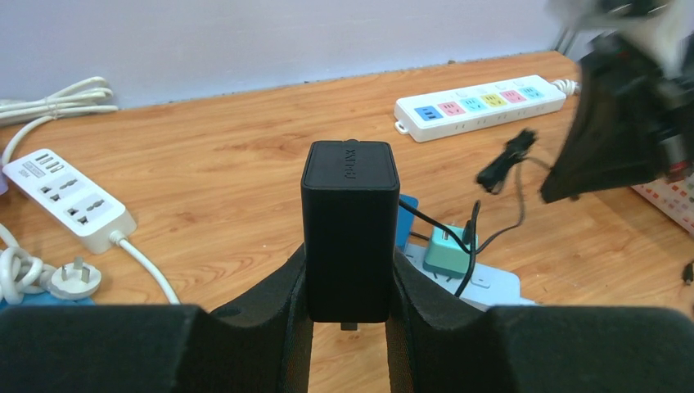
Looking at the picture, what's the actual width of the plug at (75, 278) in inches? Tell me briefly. Probably around 1.6 inches.
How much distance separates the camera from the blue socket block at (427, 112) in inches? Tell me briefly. I'd estimate 20.8 inches.
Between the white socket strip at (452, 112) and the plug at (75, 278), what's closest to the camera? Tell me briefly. The plug is closer.
